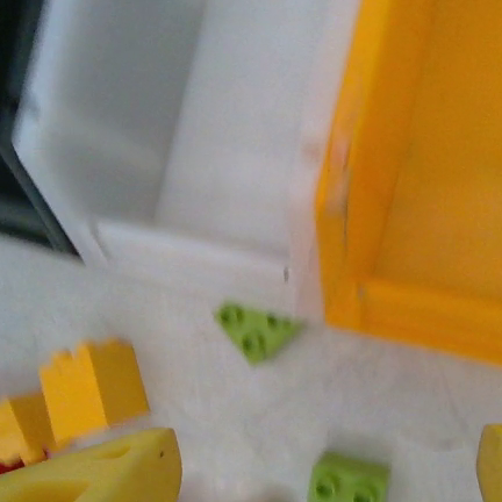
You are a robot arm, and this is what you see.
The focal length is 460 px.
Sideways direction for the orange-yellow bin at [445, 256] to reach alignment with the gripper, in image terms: left.
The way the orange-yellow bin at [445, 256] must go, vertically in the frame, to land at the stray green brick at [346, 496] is down.
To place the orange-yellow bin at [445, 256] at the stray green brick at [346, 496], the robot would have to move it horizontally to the left in the image.
